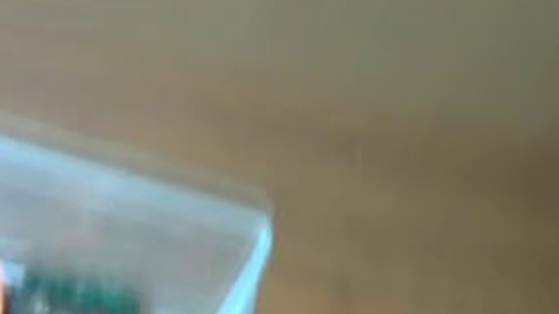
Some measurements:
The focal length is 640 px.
How far into the scene is the spot at pixel (x=101, y=95), counting from the camera, in millimeters? Answer in JSON.
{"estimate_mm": 679}
For this photo, is the spot at pixel (x=500, y=257) or the spot at pixel (x=421, y=14) closer to the camera? Answer in JSON.
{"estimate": "spot at pixel (x=500, y=257)"}
Which object has the greater depth, the spot at pixel (x=95, y=299) or the spot at pixel (x=455, y=212)? Answer in JSON.
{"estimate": "spot at pixel (x=455, y=212)"}
Estimate how far from the lens the spot at pixel (x=54, y=218) is. Report lengths in millimeters. Answer in JSON.
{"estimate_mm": 426}
Say the depth of the spot at pixel (x=36, y=239). Report lengths in millimeters. Answer in JSON.
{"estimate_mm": 447}
